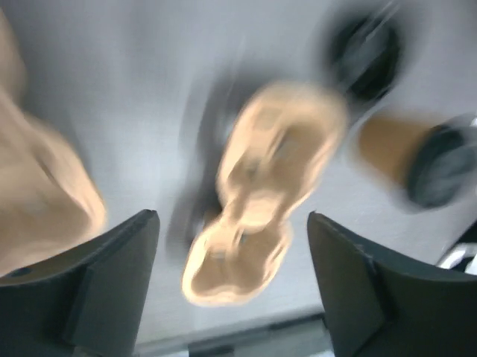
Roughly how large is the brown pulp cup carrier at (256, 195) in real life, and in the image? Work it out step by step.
Physical span: about 24.6 cm
Edges: (204, 304), (309, 86)
Span in the image = sqrt((309 - 204)^2 + (304 - 86)^2) = 242 px
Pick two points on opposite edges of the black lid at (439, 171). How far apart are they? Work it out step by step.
Physical span: about 7.4 cm
Edges: (420, 205), (461, 133)
Span in the image = sqrt((461 - 420)^2 + (205 - 133)^2) = 83 px
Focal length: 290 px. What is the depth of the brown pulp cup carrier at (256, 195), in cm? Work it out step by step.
Distance from the camera = focal length * physical span / span in the image = 290 * 24.6 / 242 = 29.5 cm
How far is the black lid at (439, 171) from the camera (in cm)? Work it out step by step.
Distance from the camera = focal length * physical span / span in the image = 290 * 7.4 / 83 = 25.9 cm
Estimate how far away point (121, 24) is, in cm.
21.3
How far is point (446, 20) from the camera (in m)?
0.334
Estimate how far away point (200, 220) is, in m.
0.309
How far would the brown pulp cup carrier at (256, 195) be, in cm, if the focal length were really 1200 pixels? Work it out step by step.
Distance from the camera = focal length * physical span / span in the image = 1200 * 24.6 / 242 = 122.0 cm
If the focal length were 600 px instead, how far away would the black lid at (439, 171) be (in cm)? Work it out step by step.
Distance from the camera = focal length * physical span / span in the image = 600 * 7.4 / 83 = 53.5 cm
